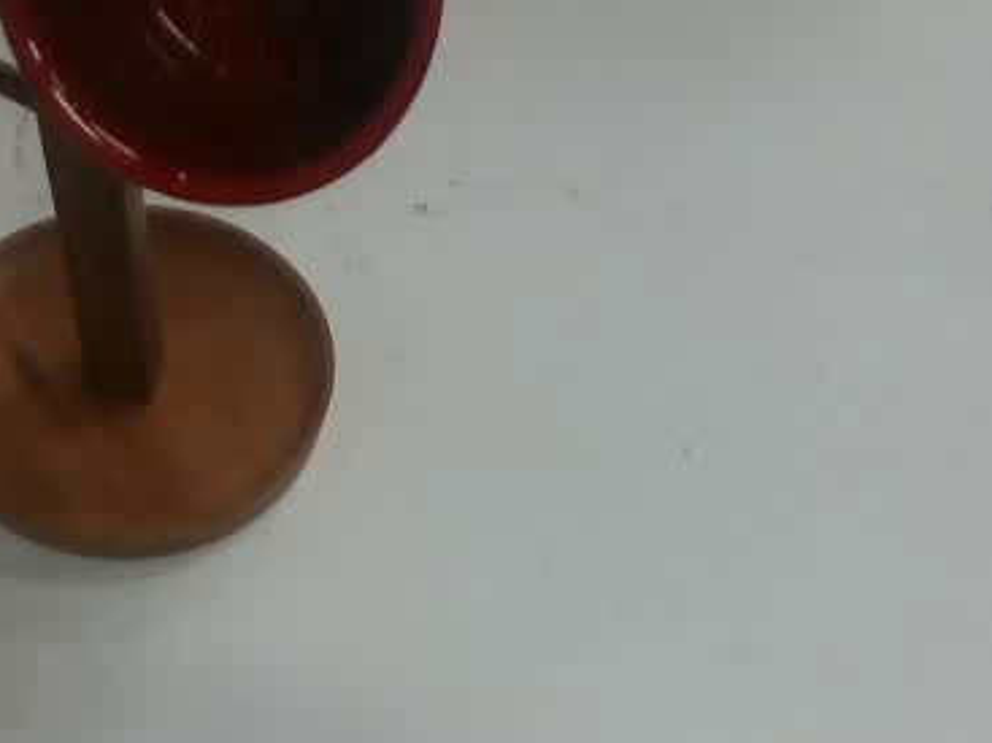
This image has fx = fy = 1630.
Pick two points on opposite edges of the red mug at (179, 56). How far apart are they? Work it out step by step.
Physical span ≈ 9.3 cm
Edge pixels: (17, 56), (431, 56)
Apparent span = 431 − 17 = 414 px
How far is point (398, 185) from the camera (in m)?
0.671
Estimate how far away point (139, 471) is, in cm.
56.6
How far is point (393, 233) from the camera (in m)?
0.656
